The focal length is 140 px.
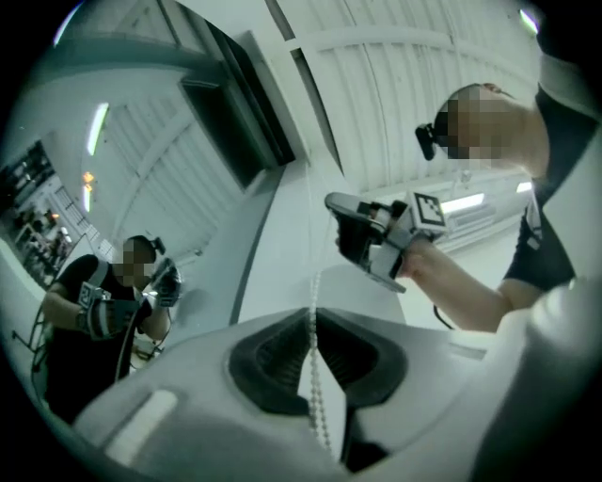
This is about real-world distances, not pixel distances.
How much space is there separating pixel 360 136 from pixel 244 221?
1.36m

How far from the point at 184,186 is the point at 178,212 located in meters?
0.51

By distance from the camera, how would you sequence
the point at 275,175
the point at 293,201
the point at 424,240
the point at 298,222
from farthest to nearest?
the point at 275,175
the point at 293,201
the point at 298,222
the point at 424,240

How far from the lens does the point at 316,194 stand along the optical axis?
1.711 feet

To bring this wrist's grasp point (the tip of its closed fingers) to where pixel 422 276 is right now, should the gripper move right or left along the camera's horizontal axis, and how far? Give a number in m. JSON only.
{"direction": "right", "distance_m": 0.167}

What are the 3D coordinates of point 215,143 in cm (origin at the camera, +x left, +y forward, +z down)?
(45.7, 57.4, -48.7)

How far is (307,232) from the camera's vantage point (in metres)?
0.39

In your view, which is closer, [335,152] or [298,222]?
[298,222]

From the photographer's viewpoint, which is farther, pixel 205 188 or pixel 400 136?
pixel 205 188

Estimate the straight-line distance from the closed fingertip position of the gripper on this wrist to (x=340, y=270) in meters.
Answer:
0.18

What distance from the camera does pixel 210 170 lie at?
55.42 inches

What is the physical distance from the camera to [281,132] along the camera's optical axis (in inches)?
34.76

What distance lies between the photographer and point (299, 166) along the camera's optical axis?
853 mm

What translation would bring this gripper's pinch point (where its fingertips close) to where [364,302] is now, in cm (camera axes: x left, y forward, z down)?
(-9.3, 11.0, 5.6)

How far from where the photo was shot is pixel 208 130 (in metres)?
0.52

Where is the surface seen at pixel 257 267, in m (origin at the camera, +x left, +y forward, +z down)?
(0.127, 0.360, 0.077)

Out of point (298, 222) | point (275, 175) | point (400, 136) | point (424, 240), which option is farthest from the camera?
point (400, 136)

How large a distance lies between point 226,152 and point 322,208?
0.64 meters

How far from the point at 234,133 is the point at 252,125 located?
0.590 feet

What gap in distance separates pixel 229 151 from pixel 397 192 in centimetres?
164.2

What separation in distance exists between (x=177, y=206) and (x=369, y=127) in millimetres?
2673

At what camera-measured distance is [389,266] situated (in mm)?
174

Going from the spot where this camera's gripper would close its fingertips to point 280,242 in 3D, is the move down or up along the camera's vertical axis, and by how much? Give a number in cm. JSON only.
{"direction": "up", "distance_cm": 4.3}

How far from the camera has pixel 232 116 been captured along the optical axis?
71.3 cm

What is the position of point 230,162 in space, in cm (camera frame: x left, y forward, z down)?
(40.8, 67.2, -42.0)

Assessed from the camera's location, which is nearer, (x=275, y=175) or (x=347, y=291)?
(x=347, y=291)

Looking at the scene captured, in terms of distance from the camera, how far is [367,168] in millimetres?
1385
